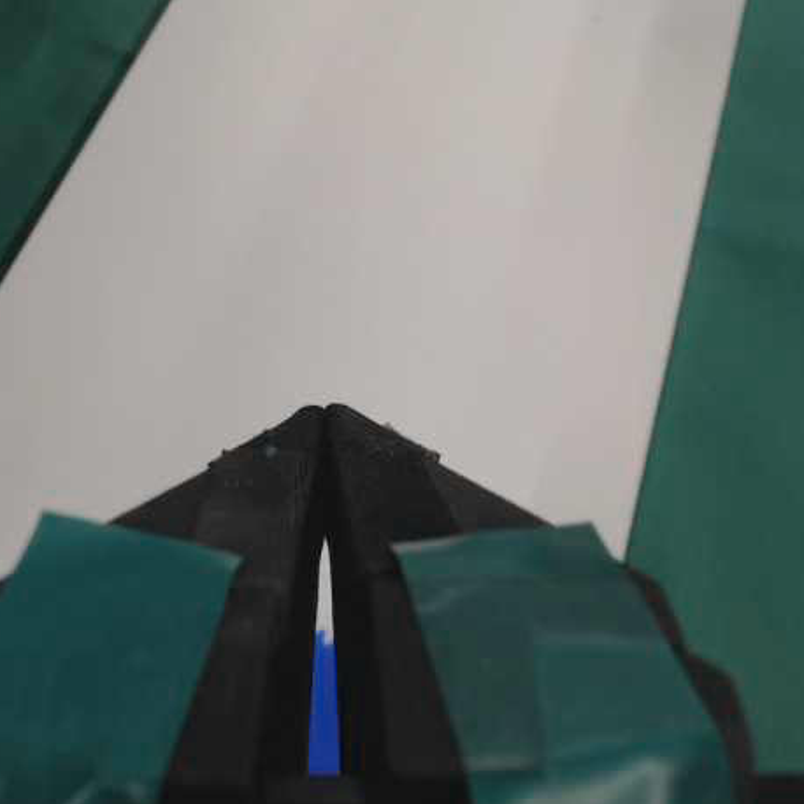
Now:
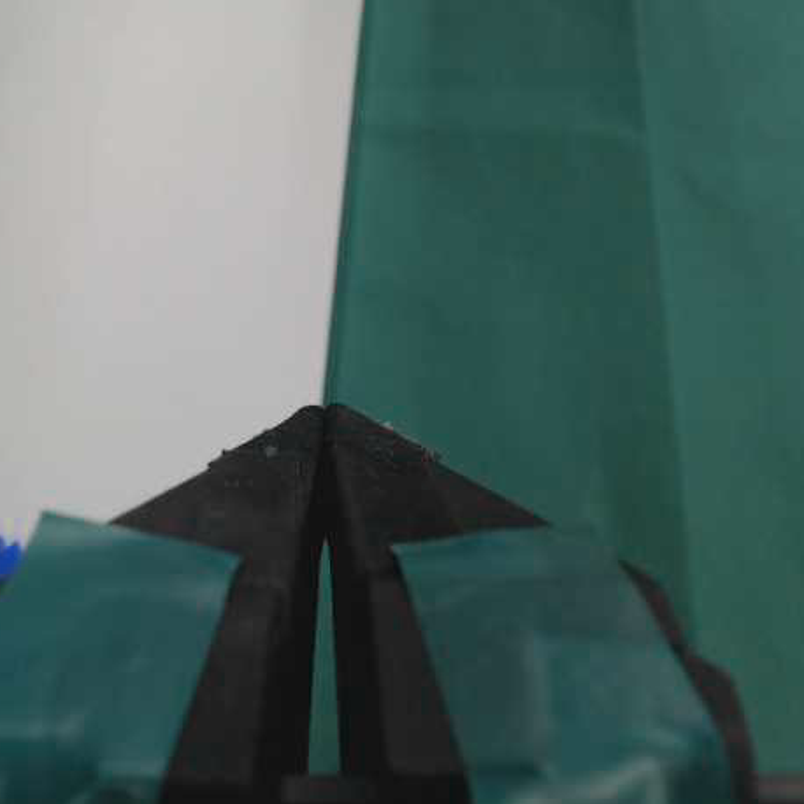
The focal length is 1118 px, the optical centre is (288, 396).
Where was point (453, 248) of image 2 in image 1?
[788, 390]
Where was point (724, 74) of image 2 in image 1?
out of view
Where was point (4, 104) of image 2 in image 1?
[353, 150]
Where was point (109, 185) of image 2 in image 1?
[447, 257]
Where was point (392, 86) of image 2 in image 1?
[748, 195]
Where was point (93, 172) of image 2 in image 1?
[433, 241]
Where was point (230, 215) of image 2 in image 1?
[563, 311]
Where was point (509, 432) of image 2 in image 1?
out of view
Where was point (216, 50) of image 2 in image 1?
[571, 124]
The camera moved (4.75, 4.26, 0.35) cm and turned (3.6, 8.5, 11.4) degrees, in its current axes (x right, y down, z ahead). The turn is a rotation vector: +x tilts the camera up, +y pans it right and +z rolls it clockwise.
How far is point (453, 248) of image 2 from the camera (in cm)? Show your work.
Same point in image 1: (788, 390)
Lens distortion: small
With the camera's turn undone = (788, 390) rotated by (-3.6, -8.5, -11.4) degrees = (597, 381)
Disparity in x = 597 − 453 = 144 px
Pixels from centre = 597 − 288 = 309 px
Depth = (focal length × move right − pixels from centre × move ahead) / disparity = (1118 × 4.75 − 309 × 0.35) / 144 = (5310.5 − 108.15) / 144 = 5202.35 / 144 = 36.1 cm
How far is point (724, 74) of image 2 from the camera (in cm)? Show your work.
Same point in image 1: out of view, so can't triangulate
Estimated depth ≈ 41.6 cm
